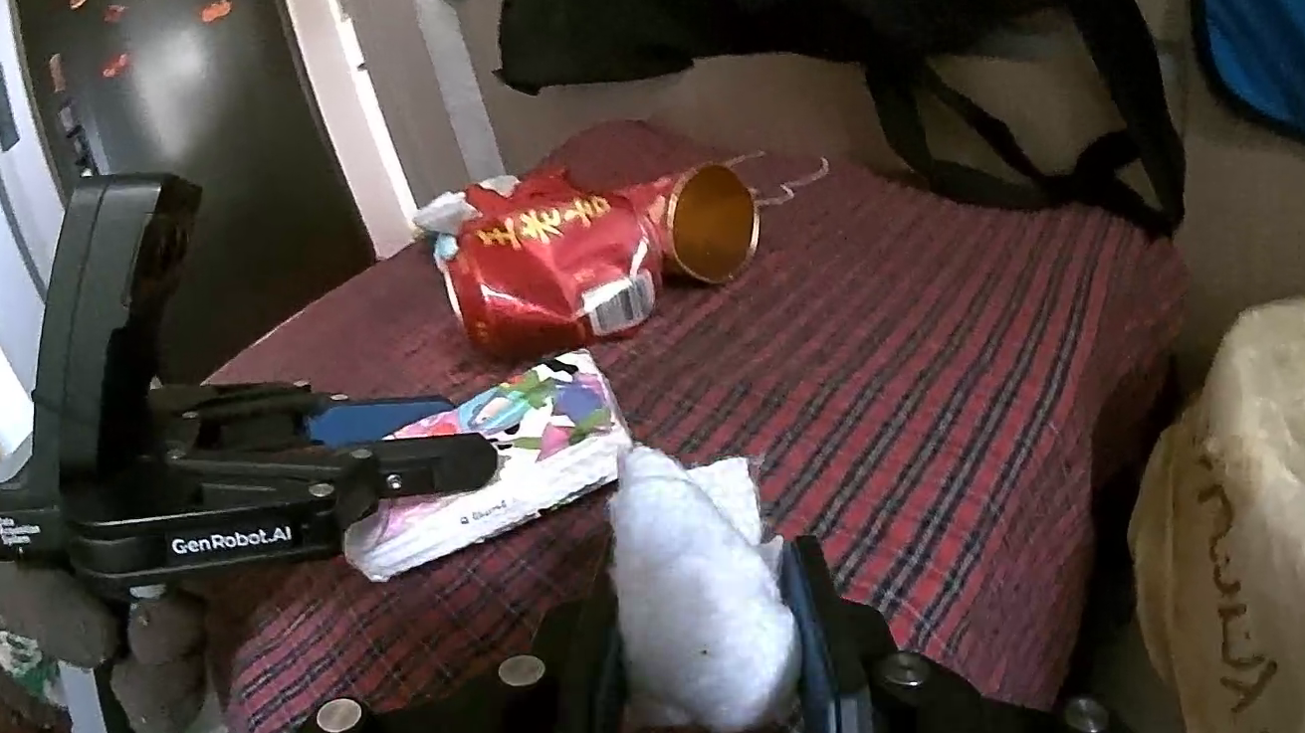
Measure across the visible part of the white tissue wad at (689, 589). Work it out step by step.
Real size ≈ 2.6 cm
Edges: (618, 599), (775, 578)
Apparent size = √((775 − 618)² + (599 − 578)²) = 158 px
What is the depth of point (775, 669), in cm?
8.4
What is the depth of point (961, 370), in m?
0.25
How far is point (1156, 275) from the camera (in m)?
0.30
